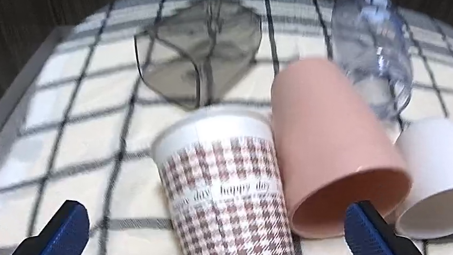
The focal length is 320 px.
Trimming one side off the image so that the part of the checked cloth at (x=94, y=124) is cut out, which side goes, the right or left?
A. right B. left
B
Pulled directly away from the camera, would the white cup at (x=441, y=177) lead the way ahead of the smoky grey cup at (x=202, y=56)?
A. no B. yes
A
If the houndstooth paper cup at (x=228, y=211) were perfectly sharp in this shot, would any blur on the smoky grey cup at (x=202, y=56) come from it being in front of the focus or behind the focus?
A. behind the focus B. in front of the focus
A
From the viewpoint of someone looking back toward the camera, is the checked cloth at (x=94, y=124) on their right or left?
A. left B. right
B
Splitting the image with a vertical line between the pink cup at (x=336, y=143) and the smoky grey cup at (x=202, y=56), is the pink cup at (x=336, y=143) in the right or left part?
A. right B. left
A
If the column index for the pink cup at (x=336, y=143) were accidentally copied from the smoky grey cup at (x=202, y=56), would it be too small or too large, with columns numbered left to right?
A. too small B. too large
A
